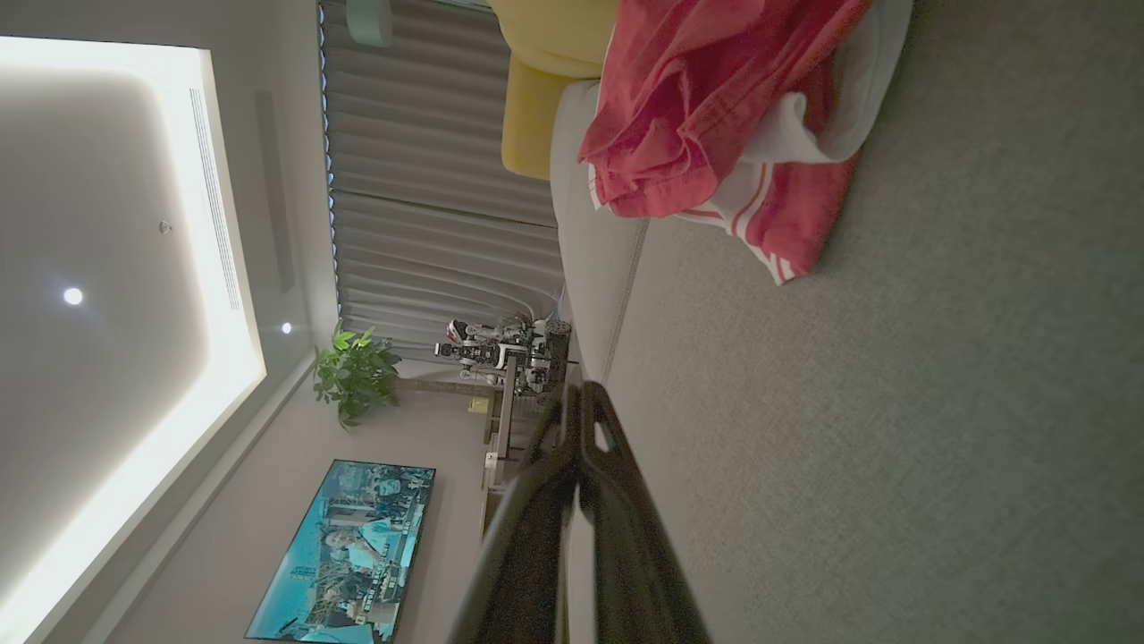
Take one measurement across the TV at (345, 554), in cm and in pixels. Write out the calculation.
Actual span ~ 72.0 cm
Edge pixels: (291, 541), (407, 570)
Apparent span = sqrt((407 - 291)**2 + (570 - 541)**2) = 120 px
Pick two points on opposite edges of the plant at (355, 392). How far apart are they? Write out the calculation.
Actual span ~ 72.3 cm
Edge pixels: (353, 426), (359, 337)
Apparent span = sqrt((359 - 353)**2 + (426 - 337)**2) = 89 px
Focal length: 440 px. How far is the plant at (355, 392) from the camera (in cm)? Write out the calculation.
Depth = focal length * actual span / apparent span = 440 * 72.3 / 89 = 357.4 cm
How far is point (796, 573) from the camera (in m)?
0.203
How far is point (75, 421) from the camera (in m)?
1.843
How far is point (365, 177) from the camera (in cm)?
362.0
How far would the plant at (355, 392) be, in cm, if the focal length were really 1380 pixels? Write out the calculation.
Depth = focal length * actual span / apparent span = 1380 * 72.3 / 89 = 1121.1 cm
